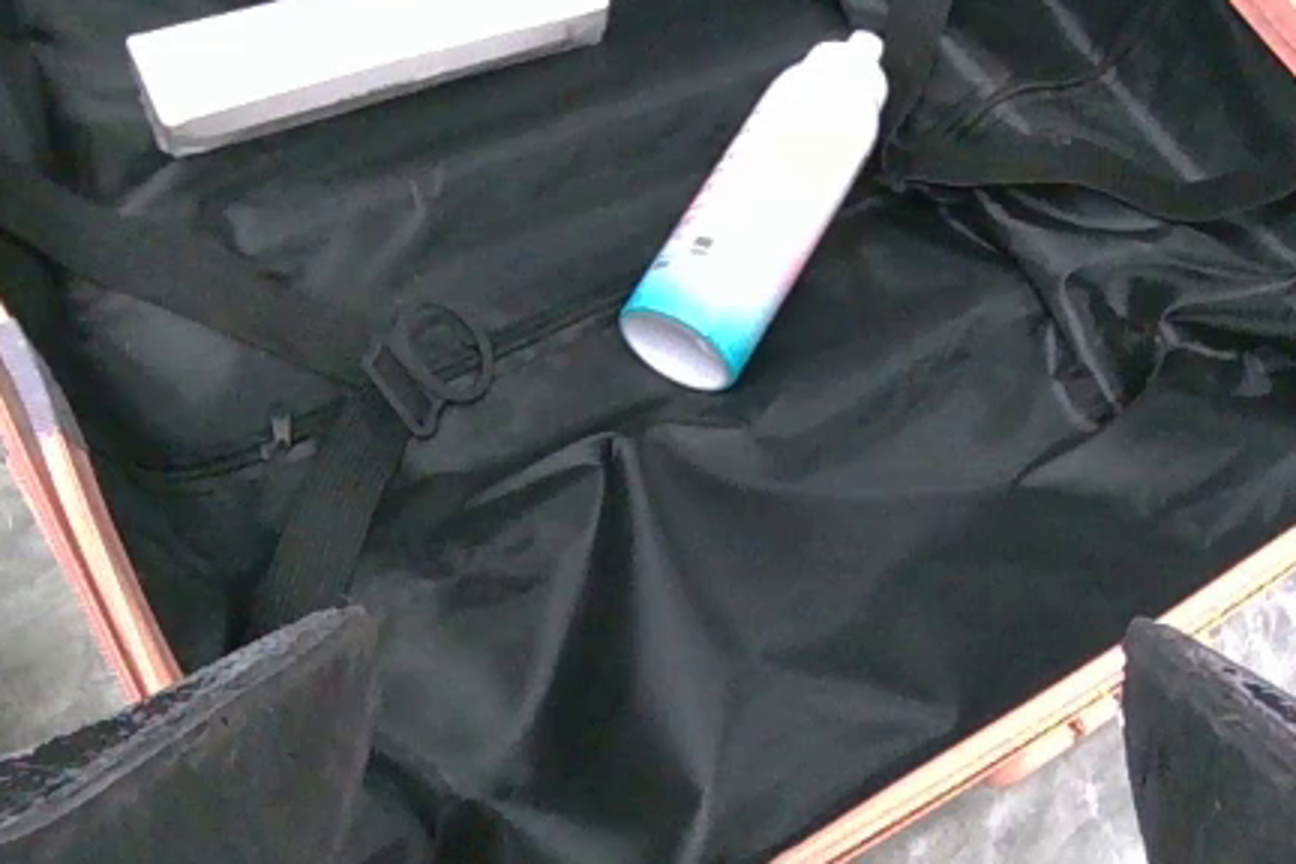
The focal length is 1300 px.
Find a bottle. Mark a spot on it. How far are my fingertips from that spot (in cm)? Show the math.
Where the fingertips would meet: pixel (741, 646), depth ≈ 14.9 cm
Bottle: pixel (715, 289), depth ≈ 42.7 cm
Ahead = object depth - fingertip depth = 42.7 - 14.9 = 27.8 cm
Right of the fingertips ≈ -2.0 cm
Down from the fingertips ≈ -8.5 cm
Distance = √(ahead² + right² + down²) = √(27.8² + (-2.0)² + (-8.5)²) = 29.1 cm
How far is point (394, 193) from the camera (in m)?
0.444
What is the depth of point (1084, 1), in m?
0.501
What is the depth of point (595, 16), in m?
0.482
